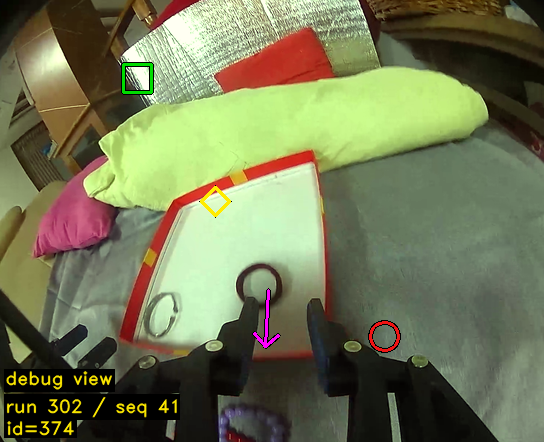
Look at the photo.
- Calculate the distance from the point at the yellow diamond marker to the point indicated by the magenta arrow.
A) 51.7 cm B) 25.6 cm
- B) 25.6 cm
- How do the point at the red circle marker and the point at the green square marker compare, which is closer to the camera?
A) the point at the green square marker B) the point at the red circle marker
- B) the point at the red circle marker
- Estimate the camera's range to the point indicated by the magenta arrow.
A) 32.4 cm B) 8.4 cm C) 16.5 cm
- C) 16.5 cm
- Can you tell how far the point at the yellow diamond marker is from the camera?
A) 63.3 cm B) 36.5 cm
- B) 36.5 cm
